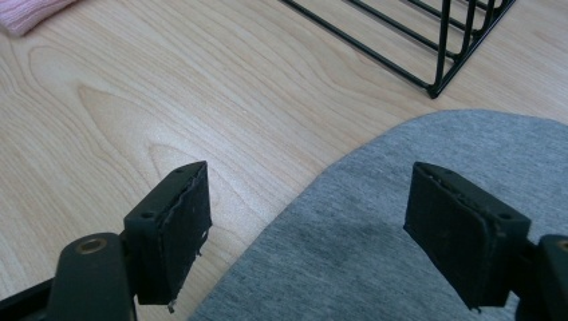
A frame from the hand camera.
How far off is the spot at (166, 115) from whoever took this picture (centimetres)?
roughly 14.9 cm
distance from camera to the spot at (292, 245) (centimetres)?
roughly 11.8 cm
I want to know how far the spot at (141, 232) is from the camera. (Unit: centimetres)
roughly 6.1 cm
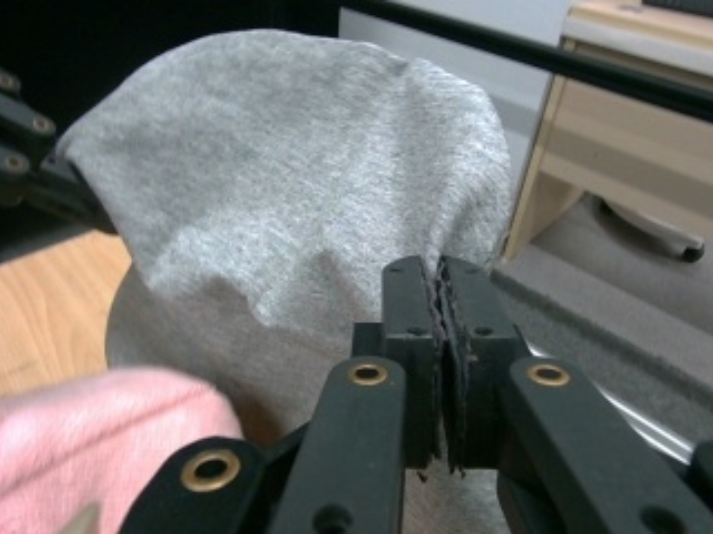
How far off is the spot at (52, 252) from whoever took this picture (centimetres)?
roughly 52.8 cm
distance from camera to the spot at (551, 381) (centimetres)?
roughly 6.5 cm
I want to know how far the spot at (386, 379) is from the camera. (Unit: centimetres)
roughly 6.9 cm
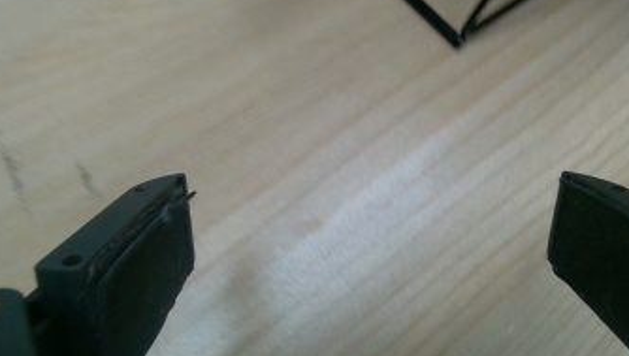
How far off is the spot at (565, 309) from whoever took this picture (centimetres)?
roughly 12.2 cm
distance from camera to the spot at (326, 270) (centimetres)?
roughly 13.0 cm
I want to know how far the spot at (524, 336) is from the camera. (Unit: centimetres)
roughly 12.0 cm
